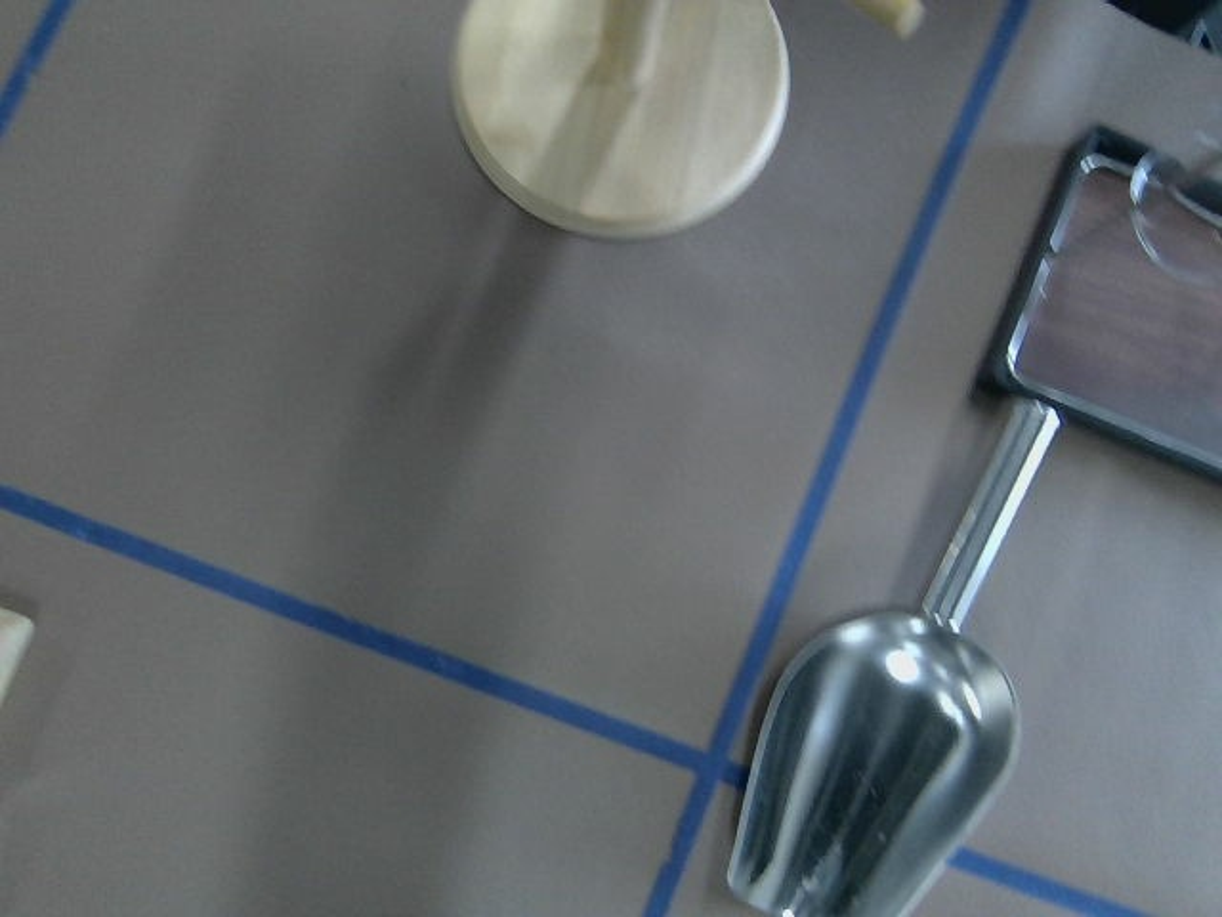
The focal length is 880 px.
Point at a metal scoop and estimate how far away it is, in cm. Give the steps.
Pixel: (888, 740)
Edges: (852, 621), (1017, 741)
Size in pixels = sqrt((1017 - 852)**2 + (741 - 621)**2) = 204 px
Actual size ~ 8.1 cm
Distance = focal length * actual size / size in pixels = 880 * 8.1 / 204 = 34.9 cm
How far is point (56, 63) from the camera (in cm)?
38.7
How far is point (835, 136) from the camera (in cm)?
40.5
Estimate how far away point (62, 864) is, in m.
0.36
